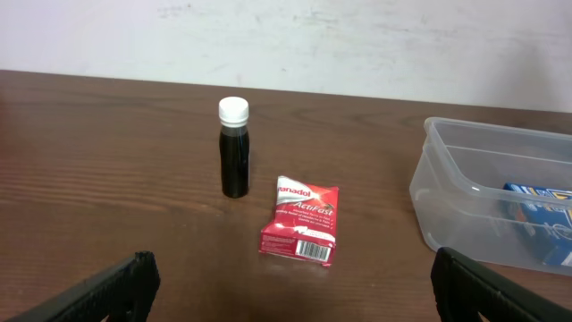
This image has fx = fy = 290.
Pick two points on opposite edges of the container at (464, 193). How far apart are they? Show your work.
Real span ≈ 15.0 cm
Edge pixels: (486, 261), (504, 126)
Apparent span = √((504 − 486)² + (261 − 126)²) = 136 px
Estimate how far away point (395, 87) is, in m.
0.582
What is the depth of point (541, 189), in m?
0.352
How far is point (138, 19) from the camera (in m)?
0.490
